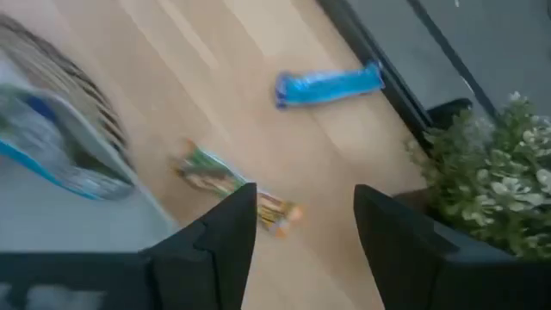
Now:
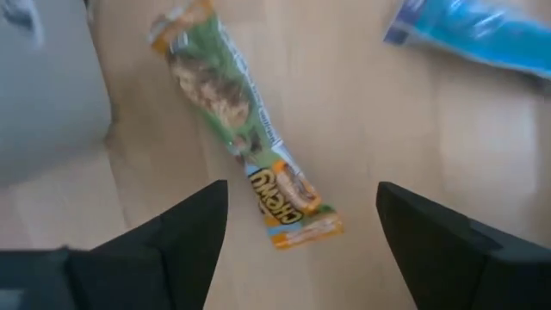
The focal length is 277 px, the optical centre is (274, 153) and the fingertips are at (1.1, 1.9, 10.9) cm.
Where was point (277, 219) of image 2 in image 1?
[270, 221]
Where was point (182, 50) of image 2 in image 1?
[189, 167]
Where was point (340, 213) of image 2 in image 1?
[301, 204]
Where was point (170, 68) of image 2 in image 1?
[184, 177]
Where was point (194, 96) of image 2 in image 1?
[202, 185]
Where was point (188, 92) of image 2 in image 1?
[198, 184]
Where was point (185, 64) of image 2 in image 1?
[191, 172]
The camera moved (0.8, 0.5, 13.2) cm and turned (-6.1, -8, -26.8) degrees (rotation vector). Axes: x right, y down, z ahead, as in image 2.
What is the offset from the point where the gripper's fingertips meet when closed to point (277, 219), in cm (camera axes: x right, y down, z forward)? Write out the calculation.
Same point in image 1: (270, 221)
Lens distortion: small
With the camera's turn undone = (270, 221) rotated by (6.1, 8, 26.8) degrees = (284, 191)
Disparity in y = 191 - 219 = -28 px
Pixels from centre = 191 - 153 = 38 px
Depth = (focal length * move down - pixels from centre * move ahead) / disparity = (277 * 0.5 - 38 * 13.2) / (-28) = (138.5 - 501.6) / (-28) = -363.1 / (-28) = 13.0 cm
Right of the camera = (x - centre x) * depth / focal length = (277 - 274) * 13.0 / 277 = 0.1 cm
Down from the camera = (y - centre y) * depth / focal length = (219 - 153) * 13.0 / 277 = 3.1 cm
From the fingertips = (right, down, depth) - fingertips = (0.1, 3.1, 13.0) - (1.1, 1.9, 10.9) = (-1.0, 1.2, 2.1) cm
Would the fingertips close on that exact spot? no
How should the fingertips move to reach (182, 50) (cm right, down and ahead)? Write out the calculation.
Same point in image 1: (189, 167)
Lens distortion: small
With the camera's turn undone = (189, 167) rotated by (6.1, 8, 26.8) degrees = (238, 108)
Disparity in y = 108 - 50 = 58 px
Pixels from centre = 108 - 153 = -45 px
Depth = (focal length * move down - pixels from centre * move ahead) / disparity = (277 * 0.5 - (-45) * 13.2) / 58 = (138.5 - (-594)) / 58 = 732.5 / 58 = 12.6 cm
Right of the camera = (x - centre x) * depth / focal length = (182 - 274) * 12.6 / 277 = -4.2 cm
Down from the camera = (y - centre y) * depth / focal length = (50 - 153) * 12.6 / 277 = -4.7 cm
From the fingertips = (right, down, depth) - fingertips = (-4.2, -4.7, 12.6) - (1.1, 1.9, 10.9) = (-5.3, -6.6, 1.7) cm
Would the fingertips close on that exact spot? no
